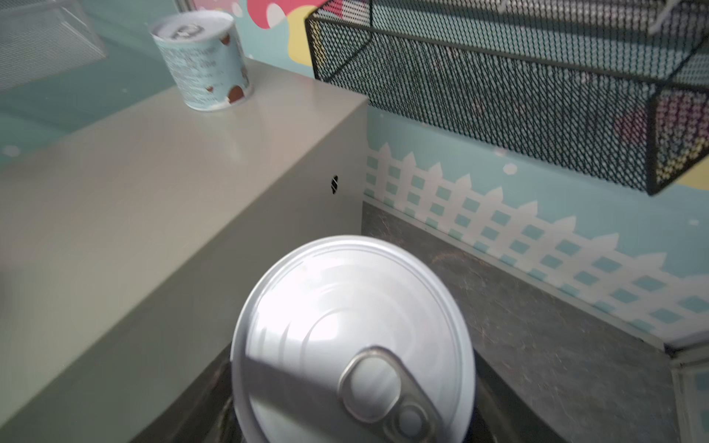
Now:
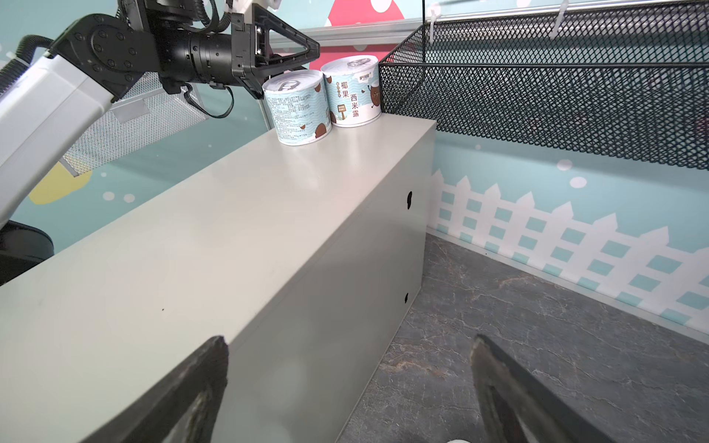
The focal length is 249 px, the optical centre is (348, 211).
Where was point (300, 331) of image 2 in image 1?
[180, 343]
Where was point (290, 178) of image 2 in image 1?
[182, 156]
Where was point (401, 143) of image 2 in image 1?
[324, 122]
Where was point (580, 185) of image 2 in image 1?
[511, 172]
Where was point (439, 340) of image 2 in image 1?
hidden
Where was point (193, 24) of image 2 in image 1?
out of view
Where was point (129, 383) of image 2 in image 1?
out of view
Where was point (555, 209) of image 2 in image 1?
[488, 192]
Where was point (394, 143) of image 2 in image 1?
[316, 121]
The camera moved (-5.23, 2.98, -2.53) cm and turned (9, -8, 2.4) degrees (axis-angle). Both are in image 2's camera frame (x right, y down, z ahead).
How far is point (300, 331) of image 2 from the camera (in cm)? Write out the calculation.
Same point in image 1: (180, 343)
Lens distortion: small, but non-square pixels can throw off triangulation
Depth ≈ 20.0 cm
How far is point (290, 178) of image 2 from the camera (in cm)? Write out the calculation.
Same point in image 1: (182, 156)
Lens distortion: small
With the camera's turn undone = (182, 156) rotated by (-9, 8, -2.4) degrees = (230, 204)
Disparity in x = 230 - 290 = -60 px
Pixels from centre = 230 - 348 = -118 px
Depth = (focal length · move right - pixels from centre · move ahead) / disparity = (249 · (-5.23) - (-118) · (-2.53)) / (-60) = (-1302.27 - 298.54) / (-60) = -1600.81 / (-60) = 26.7 cm
